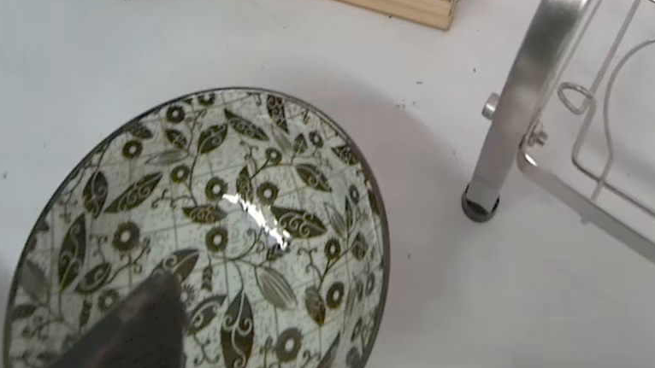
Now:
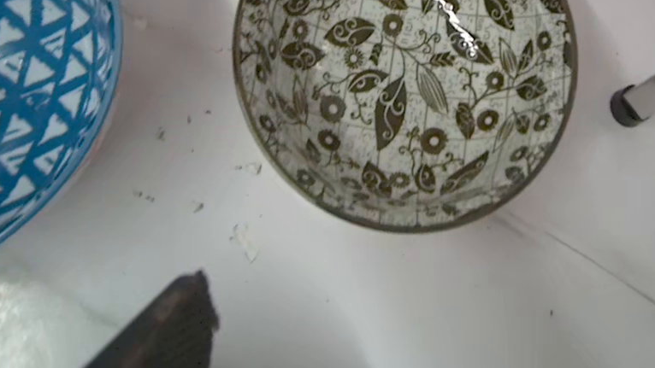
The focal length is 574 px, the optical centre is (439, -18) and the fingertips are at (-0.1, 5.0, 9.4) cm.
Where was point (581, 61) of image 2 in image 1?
[389, 202]
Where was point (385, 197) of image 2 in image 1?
out of view
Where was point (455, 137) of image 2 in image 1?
[309, 330]
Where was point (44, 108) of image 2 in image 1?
out of view
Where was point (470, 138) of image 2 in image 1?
[323, 324]
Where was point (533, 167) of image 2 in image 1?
[366, 341]
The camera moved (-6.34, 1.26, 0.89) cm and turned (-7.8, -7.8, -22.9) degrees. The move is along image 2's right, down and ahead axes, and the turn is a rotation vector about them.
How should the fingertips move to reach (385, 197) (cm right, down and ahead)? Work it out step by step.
Same point in image 1: out of view, so can't triangulate
Estimated depth ≈ 20.0 cm
Right of the camera ≈ -1.9 cm
Down from the camera ≈ 7.1 cm
From the fingertips = (right, down, depth) - fingertips = (-1.9, 7.1, 20.0) - (-0.1, 5.0, 9.4) = (-1.8, 2.1, 10.6) cm
Between the fingers? no
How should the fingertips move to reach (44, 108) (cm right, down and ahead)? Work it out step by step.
Same point in image 1: out of view, so can't triangulate
Estimated depth ≈ 21.2 cm
Right of the camera ≈ -14.6 cm
Down from the camera ≈ 4.4 cm
From the fingertips = (right, down, depth) - fingertips = (-14.6, 4.4, 21.2) - (-0.1, 5.0, 9.4) = (-14.5, -0.6, 11.8) cm
Between the fingers? no
